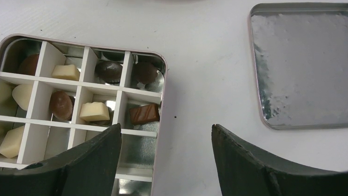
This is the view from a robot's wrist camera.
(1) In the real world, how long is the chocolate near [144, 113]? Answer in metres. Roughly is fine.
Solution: I'd guess 0.03 metres.
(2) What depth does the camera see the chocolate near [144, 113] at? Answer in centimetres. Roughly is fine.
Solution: Maybe 24 centimetres.
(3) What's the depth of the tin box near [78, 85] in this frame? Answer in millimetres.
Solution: 215 millimetres from the camera.
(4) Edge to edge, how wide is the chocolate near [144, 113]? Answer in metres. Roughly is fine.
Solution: Something like 0.02 metres.
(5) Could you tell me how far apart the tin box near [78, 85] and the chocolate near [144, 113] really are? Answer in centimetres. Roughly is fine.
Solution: The distance is about 8 centimetres.
